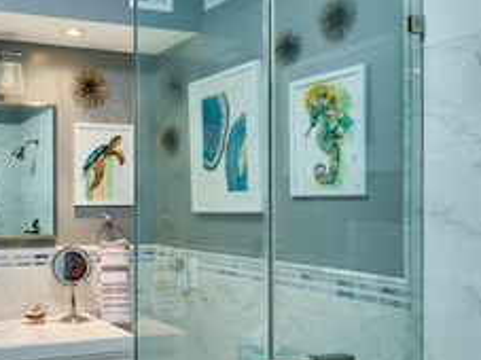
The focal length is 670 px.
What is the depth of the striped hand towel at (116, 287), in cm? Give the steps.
Edges: (114, 240), (116, 325)
Real size ~ 38.1 cm
Apparent size = sqrt((116 - 114)**2 + (325 - 240)**2) = 85 px
Depth = focal length * real size / apparent size = 670 * 38.1 / 85 = 300.3 cm
